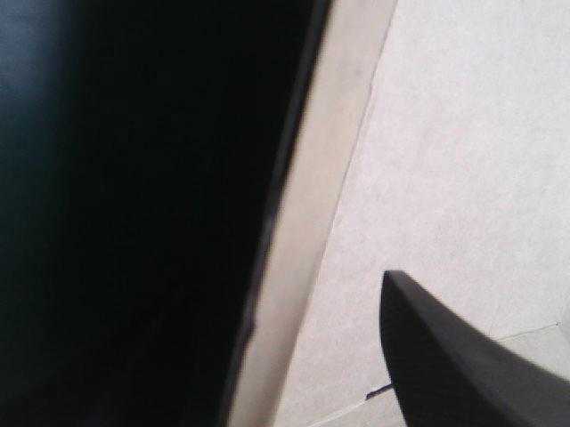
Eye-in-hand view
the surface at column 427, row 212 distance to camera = 19.5 cm
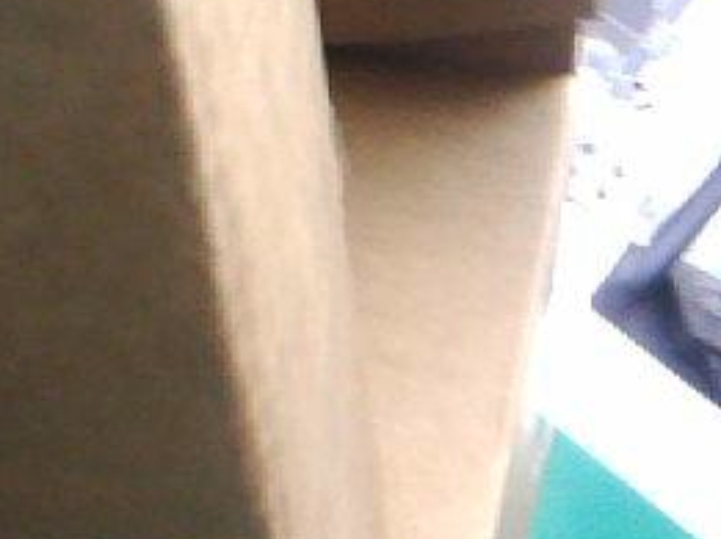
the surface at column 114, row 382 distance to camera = 10.6 cm
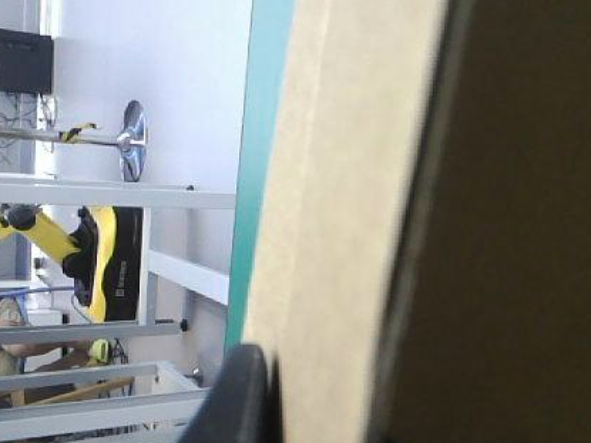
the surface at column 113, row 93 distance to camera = 317.4 cm
